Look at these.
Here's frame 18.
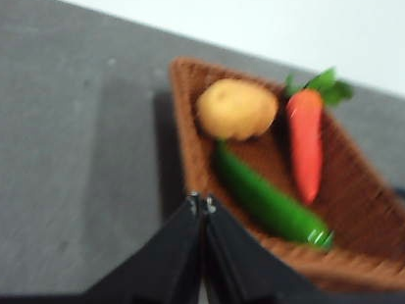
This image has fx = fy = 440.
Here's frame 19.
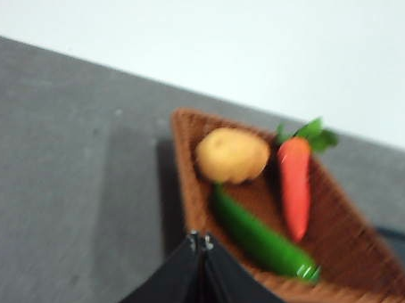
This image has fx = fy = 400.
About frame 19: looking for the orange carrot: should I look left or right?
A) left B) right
B
